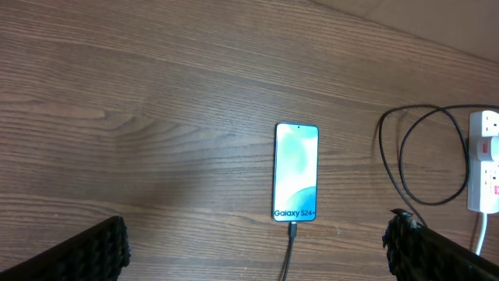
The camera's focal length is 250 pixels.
**Estimate the left/right move needed to align the gripper with the phone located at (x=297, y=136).
(A) 3.1 inches left
(B) 3.1 inches right**
B

**Report the distance the phone lies ahead of the fingertips along the gripper's heading.
(A) 12.1 inches
(B) 25.1 inches**
A

